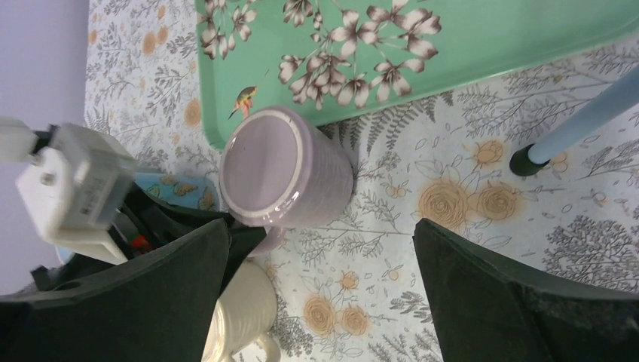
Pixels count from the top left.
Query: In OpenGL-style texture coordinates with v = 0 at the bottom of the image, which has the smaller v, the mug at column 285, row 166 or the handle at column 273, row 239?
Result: the handle
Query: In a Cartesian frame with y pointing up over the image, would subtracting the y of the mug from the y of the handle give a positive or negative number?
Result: negative
